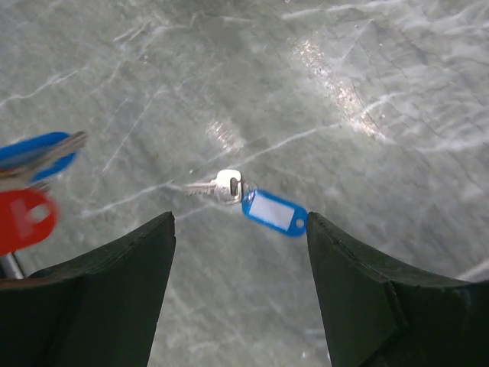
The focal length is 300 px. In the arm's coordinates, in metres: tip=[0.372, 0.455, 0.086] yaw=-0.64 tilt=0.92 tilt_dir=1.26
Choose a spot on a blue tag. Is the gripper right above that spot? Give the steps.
Blue tag: at (283, 215)
Spot straight below the gripper: (277, 206)
Error right in the image: about 0.004 m
Error up in the image: about -0.006 m
Image right, in the arm's axes = (cos(yaw), sin(yaw)) = (cos(-0.64), sin(-0.64)) = (0.802, -0.597)
Image up, in the arm's axes = (-sin(yaw), cos(yaw)) = (0.597, 0.802)
Move = error right * image right + error up * image up = 0.004 * (0.802, -0.597) + (-0.006) * (0.597, 0.802) = (0.000, -0.007) m
Target = tip + move = (0.372, 0.455) + (0.000, -0.007) = (0.372, 0.448) m
Distance to move = sqrt(0.000^2 + (-0.007)^2) = 0.007 m
Lined up (within 0.02 m)? 0.007 < 0.02, so yes
